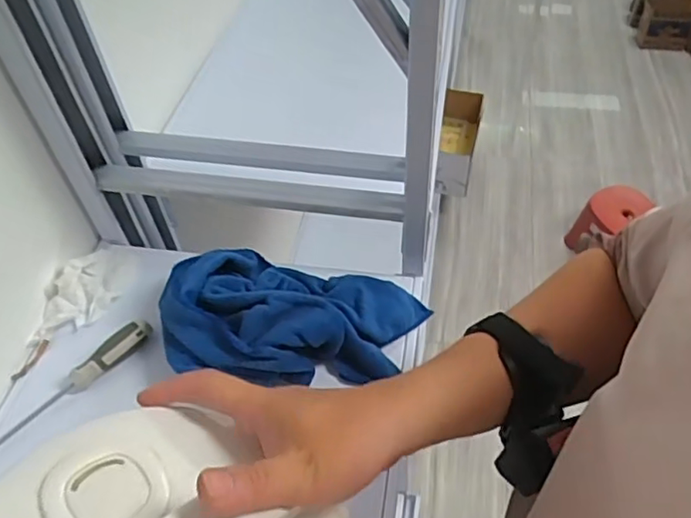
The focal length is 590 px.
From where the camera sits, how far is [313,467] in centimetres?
32.6

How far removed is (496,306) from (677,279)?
5.308 ft

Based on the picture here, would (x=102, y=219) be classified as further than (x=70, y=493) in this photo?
Yes

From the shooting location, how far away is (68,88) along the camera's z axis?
628mm

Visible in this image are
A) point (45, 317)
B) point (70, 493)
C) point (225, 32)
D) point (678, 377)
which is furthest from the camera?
point (225, 32)

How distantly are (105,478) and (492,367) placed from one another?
0.229 m

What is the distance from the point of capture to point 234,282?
2.063ft

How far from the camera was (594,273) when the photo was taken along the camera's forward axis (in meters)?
0.425

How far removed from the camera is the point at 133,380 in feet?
2.157

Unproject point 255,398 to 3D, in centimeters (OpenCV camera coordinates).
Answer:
(-5.2, 8.0, 36.3)

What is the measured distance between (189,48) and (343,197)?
49.8 cm

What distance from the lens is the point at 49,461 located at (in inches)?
13.58

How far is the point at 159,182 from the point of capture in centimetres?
70.0

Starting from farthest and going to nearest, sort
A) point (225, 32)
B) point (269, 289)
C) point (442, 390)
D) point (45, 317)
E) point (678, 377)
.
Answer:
point (225, 32) > point (45, 317) > point (269, 289) > point (442, 390) > point (678, 377)

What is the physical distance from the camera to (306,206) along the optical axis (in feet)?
2.190

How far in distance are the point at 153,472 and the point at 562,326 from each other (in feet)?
0.893

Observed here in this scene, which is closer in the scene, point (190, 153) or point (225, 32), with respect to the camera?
point (190, 153)

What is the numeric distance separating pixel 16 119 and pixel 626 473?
0.614 metres

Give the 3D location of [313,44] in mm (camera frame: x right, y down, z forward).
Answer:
(-55, -377, 1011)

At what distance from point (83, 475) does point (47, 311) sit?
40.5 cm

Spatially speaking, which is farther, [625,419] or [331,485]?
[331,485]

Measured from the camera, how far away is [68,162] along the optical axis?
676mm

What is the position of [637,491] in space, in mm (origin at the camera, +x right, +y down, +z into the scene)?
(128, 101, 262)
